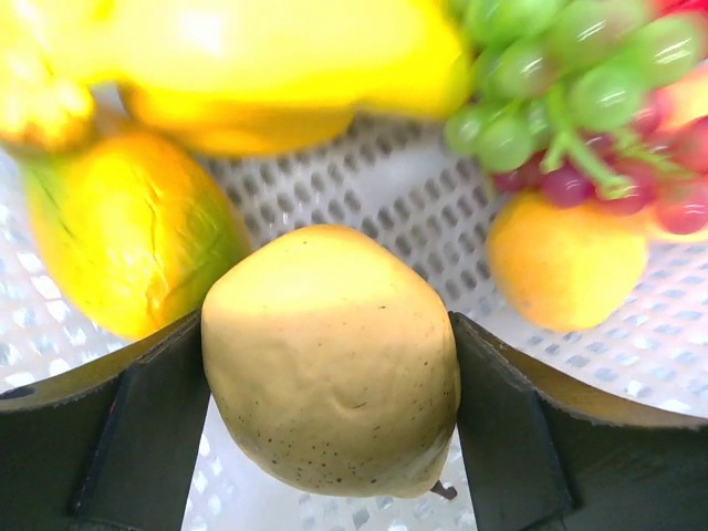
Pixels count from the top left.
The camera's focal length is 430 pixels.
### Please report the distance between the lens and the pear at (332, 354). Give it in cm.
10.4 centimetres

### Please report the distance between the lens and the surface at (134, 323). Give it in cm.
14.8 centimetres

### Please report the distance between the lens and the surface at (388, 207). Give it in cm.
23.1 centimetres

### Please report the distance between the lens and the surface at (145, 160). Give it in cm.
15.4 centimetres

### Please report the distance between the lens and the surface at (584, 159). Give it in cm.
15.6 centimetres

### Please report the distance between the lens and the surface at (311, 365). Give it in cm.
10.4 centimetres

